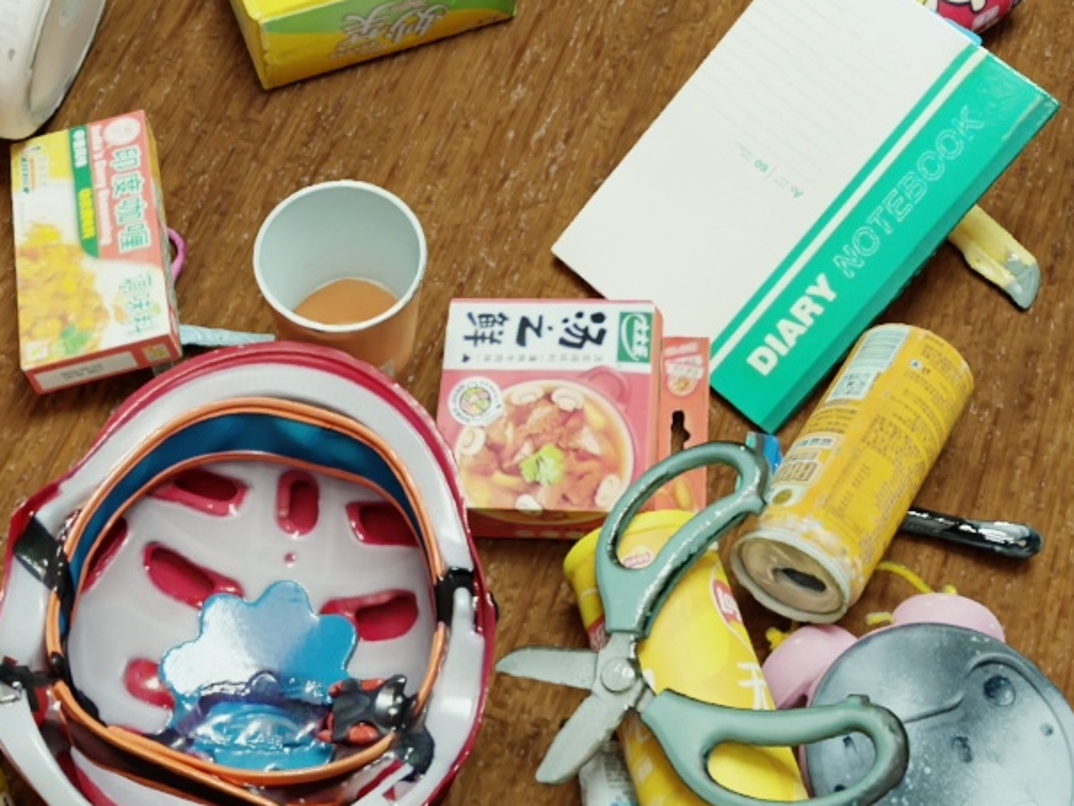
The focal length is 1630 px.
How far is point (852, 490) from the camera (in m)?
0.72
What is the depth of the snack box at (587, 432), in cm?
78.7
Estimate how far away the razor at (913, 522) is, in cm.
77.8
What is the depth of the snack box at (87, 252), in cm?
85.1
